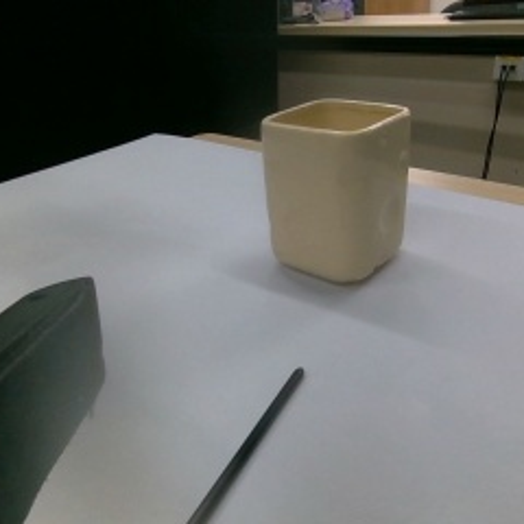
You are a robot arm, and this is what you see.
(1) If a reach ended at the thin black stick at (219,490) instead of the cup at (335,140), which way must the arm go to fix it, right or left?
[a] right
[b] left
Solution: [a]
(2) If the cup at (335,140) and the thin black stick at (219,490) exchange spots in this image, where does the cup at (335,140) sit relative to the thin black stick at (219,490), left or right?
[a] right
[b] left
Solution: [b]
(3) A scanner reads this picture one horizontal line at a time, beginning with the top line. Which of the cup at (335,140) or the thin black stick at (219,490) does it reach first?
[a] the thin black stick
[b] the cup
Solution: [b]
